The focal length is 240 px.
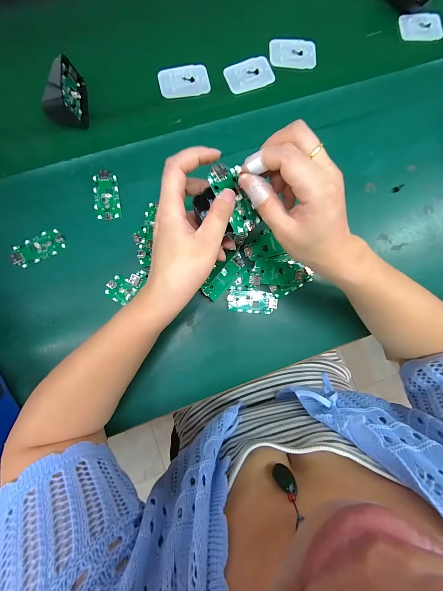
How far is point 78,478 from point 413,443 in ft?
0.886

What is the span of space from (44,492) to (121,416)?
0.336ft

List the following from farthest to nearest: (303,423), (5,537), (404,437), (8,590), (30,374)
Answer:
(30,374) → (303,423) → (404,437) → (5,537) → (8,590)

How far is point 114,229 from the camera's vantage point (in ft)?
1.003

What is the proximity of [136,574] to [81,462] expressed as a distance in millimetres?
89

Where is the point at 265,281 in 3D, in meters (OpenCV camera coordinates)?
(0.057, -0.018, 0.310)

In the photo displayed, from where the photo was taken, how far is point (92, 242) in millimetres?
300

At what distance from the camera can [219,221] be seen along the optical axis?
19.4cm

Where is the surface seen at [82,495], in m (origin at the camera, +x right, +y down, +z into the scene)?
(-0.104, 0.149, 0.176)

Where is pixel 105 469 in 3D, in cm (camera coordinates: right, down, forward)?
(-10.0, 15.1, 20.4)

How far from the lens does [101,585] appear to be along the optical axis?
138 mm

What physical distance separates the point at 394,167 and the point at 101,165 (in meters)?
0.405

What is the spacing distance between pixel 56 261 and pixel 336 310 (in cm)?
36.8

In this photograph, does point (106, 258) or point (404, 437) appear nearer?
point (404, 437)

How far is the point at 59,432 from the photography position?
0.201 metres

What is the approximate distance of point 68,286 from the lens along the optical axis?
295mm

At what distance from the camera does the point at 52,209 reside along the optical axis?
0.993 feet

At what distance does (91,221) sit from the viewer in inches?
11.83

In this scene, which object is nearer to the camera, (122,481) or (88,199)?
(122,481)

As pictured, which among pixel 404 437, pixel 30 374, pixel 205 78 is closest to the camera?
pixel 404 437

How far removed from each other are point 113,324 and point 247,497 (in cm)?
17.8

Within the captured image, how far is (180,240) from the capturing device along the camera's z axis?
186 millimetres

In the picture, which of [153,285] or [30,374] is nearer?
[153,285]
